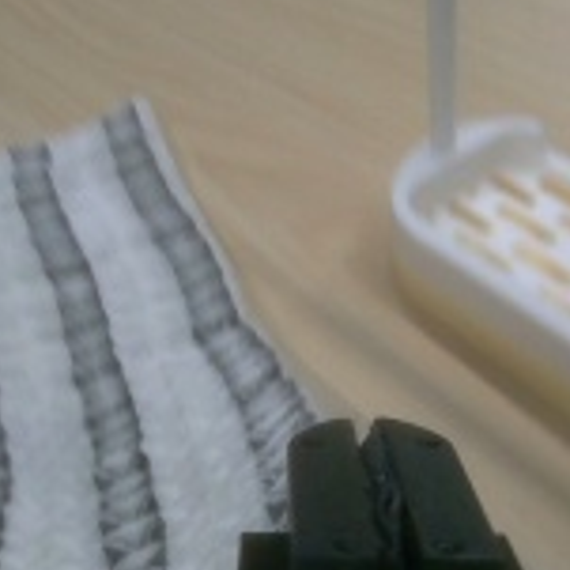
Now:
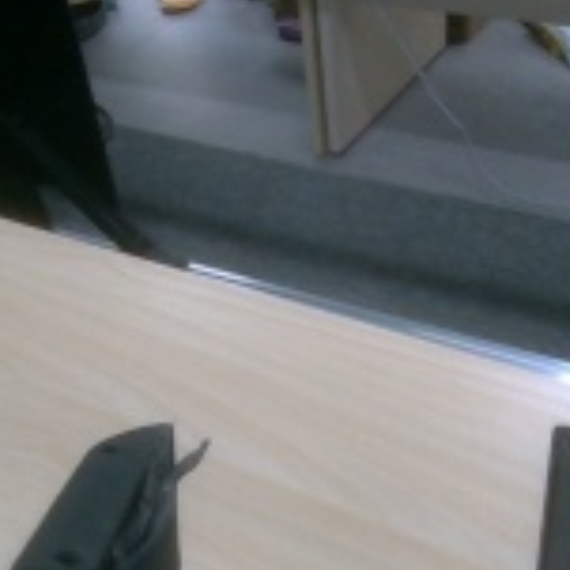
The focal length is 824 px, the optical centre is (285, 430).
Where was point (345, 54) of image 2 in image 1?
out of view
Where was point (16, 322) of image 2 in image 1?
out of view
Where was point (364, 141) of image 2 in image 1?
out of view
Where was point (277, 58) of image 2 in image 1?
out of view
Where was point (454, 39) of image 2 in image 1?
out of view
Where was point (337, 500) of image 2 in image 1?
out of view
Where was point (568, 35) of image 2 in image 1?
out of view
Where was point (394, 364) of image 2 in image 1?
out of view
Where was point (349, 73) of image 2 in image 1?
out of view
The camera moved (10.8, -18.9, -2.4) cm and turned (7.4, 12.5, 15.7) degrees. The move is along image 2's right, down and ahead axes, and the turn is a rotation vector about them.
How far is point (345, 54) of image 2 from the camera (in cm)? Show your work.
Match in image 1: out of view, so can't triangulate
Estimated depth ≈ 161.1 cm
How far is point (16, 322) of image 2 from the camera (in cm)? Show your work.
Match in image 1: out of view, so can't triangulate
Estimated depth ≈ 49.8 cm
